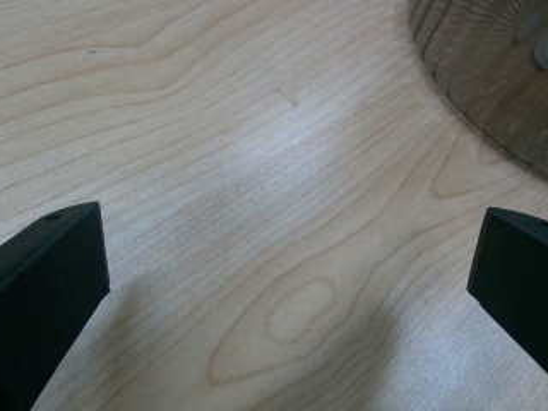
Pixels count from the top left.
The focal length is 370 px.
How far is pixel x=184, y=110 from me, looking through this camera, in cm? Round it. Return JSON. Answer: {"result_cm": 14}
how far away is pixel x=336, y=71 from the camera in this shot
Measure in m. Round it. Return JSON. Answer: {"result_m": 0.16}
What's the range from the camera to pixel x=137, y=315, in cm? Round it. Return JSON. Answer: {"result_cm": 10}
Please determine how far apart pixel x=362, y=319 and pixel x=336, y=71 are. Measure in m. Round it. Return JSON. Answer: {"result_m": 0.10}
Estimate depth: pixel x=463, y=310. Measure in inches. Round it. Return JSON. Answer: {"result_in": 5}
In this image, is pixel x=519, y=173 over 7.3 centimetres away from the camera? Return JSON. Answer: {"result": true}
